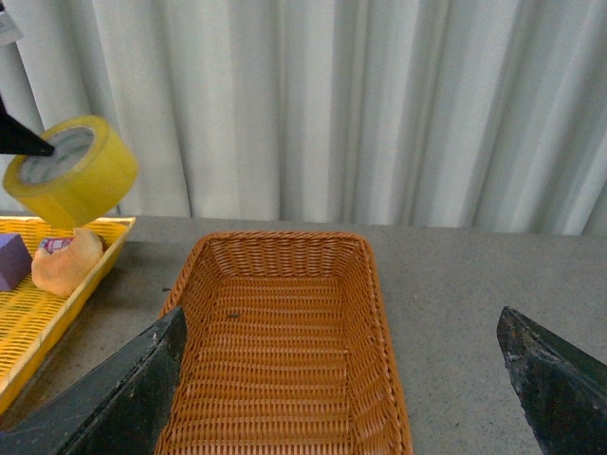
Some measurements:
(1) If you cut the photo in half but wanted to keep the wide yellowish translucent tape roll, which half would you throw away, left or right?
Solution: right
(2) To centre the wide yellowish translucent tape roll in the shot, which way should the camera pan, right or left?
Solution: left
